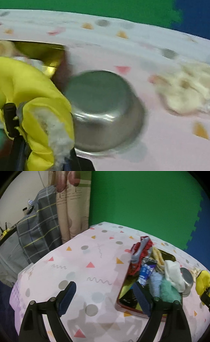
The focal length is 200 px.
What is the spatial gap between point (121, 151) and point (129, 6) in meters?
0.349

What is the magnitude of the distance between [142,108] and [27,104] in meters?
0.211

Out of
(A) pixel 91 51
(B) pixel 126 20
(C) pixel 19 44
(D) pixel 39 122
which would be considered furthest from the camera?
(B) pixel 126 20

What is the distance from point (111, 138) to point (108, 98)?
1.85 inches

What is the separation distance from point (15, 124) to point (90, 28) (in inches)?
14.56

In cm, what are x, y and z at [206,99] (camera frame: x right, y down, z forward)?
(15.2, 1.8, 26.6)

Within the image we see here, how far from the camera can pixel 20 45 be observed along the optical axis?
0.317 metres

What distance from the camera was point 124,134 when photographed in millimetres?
232

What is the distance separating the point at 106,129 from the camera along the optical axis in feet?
0.723

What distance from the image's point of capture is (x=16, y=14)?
51.8cm

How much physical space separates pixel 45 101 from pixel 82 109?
0.133 m

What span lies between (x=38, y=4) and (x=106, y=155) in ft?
1.561

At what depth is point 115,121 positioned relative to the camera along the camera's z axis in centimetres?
22.1

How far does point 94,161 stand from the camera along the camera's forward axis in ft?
0.722

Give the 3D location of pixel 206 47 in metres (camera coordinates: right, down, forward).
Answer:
(0.228, -0.078, 0.395)

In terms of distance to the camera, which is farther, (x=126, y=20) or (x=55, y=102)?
(x=126, y=20)

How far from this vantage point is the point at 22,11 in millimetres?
528

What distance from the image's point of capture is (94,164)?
217 mm

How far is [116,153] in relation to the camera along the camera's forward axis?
229 millimetres

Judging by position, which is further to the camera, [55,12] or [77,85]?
[55,12]

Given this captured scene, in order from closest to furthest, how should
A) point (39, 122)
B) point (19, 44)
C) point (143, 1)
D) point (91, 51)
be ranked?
point (39, 122) → point (19, 44) → point (91, 51) → point (143, 1)

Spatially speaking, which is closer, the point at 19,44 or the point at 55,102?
the point at 55,102

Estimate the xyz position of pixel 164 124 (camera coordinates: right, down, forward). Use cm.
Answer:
(8.2, 5.1, 26.1)
